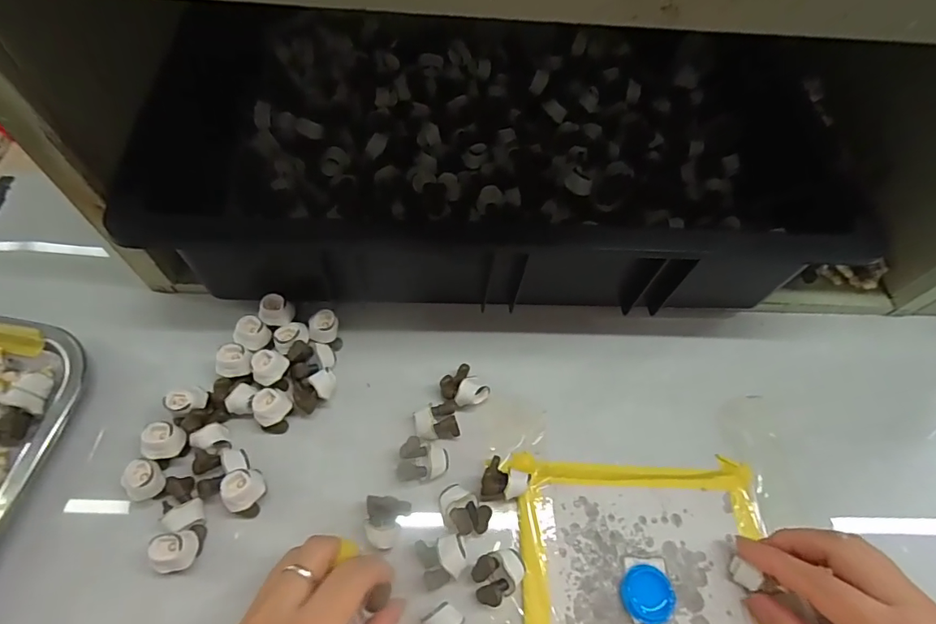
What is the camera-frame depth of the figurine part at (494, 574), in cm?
26.8
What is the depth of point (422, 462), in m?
0.283
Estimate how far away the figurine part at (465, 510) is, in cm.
28.4
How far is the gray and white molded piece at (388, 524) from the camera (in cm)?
27.8
